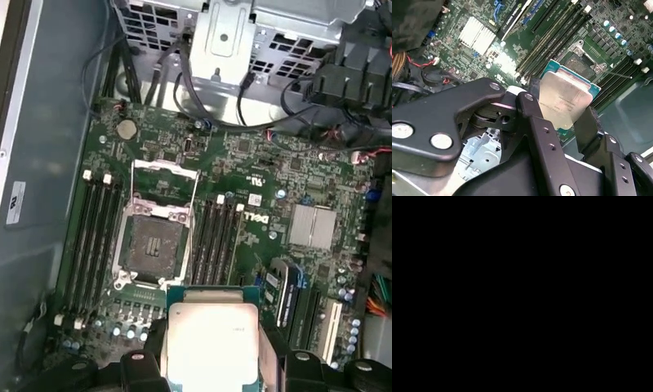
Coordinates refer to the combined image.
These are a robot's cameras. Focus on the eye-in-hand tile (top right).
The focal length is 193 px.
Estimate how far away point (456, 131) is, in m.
0.068
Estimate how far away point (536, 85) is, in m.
0.133
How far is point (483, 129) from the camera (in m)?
0.100
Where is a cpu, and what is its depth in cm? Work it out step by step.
Position in the image: (565, 99)
Endpoints: (539, 84), (583, 111)
Apparent span = √((583 − 539)² + (111 − 84)²) = 52 px
True span ≈ 4.1 cm
Distance = focal length × true span / apparent span = 193 × 4.1 / 52 = 15.2 cm
